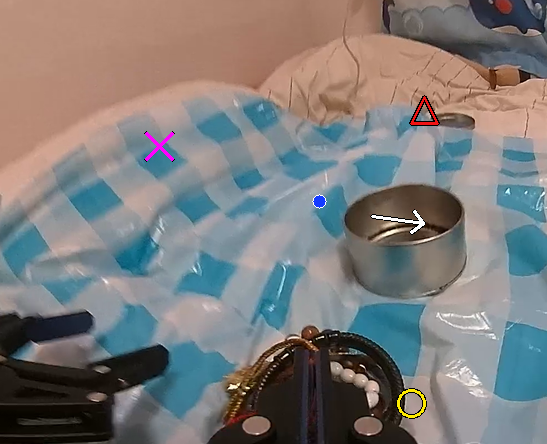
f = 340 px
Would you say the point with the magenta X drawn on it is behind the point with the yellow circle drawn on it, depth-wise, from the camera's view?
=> yep
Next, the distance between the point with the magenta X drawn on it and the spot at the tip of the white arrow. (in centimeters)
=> 36.6 cm
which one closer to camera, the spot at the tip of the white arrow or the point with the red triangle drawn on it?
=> the spot at the tip of the white arrow
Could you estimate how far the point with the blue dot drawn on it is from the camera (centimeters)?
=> 33.9 cm
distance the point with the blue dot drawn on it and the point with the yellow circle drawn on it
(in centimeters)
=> 22.1 cm
